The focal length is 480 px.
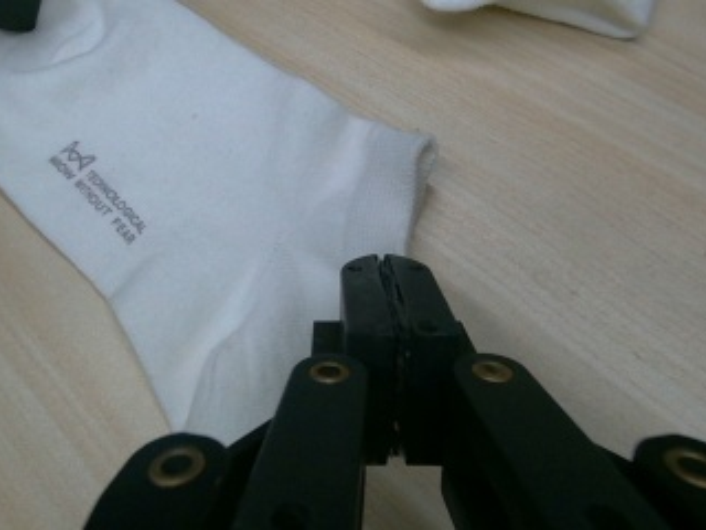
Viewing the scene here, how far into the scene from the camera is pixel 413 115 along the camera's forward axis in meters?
0.137

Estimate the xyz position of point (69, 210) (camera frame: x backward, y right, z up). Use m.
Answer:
(-0.137, -0.083, 0.016)

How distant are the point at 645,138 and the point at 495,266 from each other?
0.176 feet

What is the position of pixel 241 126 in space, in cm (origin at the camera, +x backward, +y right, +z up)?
(-13.6, -3.2, 3.9)

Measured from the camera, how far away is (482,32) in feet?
0.475

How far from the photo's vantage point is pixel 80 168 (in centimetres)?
14.2

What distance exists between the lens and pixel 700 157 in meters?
0.123

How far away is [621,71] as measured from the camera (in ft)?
0.442

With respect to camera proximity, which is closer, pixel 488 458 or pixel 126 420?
pixel 488 458

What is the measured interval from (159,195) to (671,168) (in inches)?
5.32

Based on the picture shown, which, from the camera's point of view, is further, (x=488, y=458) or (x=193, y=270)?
(x=193, y=270)

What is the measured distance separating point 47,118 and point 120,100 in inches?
0.98

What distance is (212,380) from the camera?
10.5cm

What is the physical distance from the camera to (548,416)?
62mm

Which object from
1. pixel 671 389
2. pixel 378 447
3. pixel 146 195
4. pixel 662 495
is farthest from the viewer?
pixel 146 195

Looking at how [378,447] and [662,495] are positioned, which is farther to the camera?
[378,447]

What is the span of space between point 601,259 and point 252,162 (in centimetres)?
9.2

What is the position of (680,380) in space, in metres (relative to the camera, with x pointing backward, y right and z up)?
(-0.105, 0.070, -0.025)

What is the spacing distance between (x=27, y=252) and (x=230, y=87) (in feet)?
0.250

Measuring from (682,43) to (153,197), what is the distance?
0.507ft

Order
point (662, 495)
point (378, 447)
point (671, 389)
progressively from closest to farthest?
point (662, 495), point (378, 447), point (671, 389)

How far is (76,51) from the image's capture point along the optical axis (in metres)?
0.154

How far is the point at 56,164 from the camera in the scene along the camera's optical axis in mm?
143
